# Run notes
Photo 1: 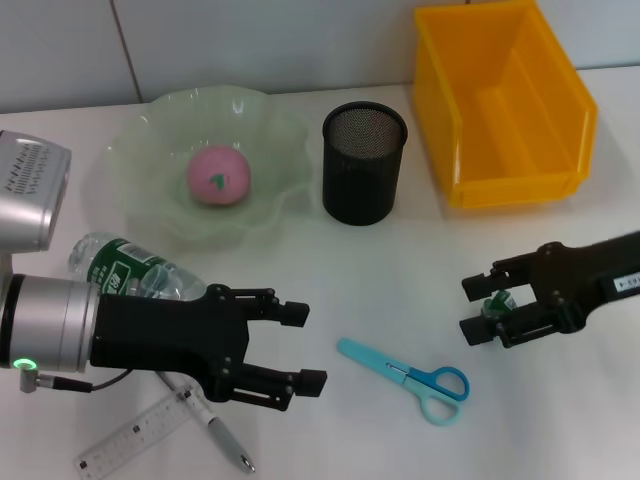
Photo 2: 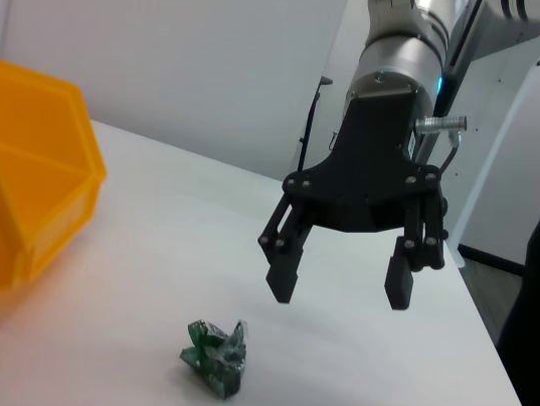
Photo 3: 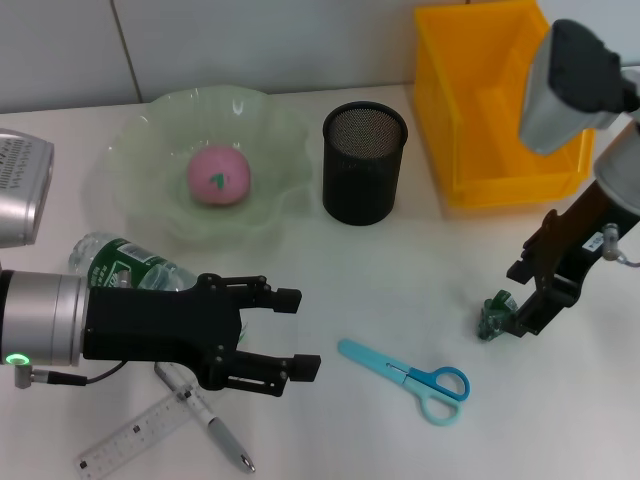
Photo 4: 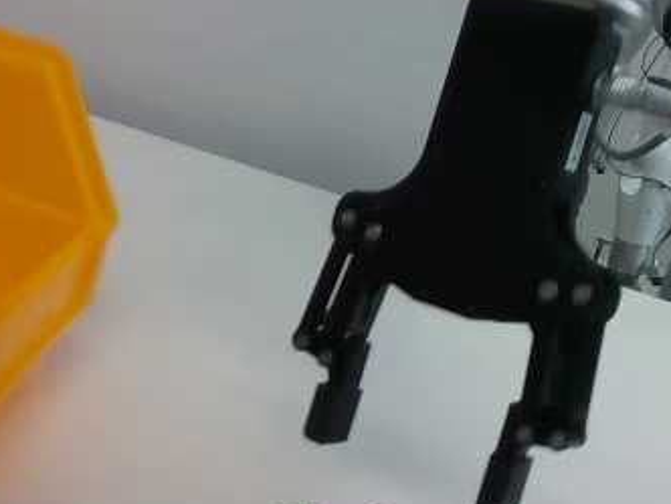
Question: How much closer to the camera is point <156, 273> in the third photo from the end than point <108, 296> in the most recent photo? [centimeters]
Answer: 8.6 cm

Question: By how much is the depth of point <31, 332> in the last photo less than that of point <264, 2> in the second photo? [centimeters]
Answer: 30.7 cm

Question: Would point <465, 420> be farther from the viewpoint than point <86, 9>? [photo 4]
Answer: no

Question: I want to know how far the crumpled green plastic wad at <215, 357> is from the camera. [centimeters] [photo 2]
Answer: 37.3 cm

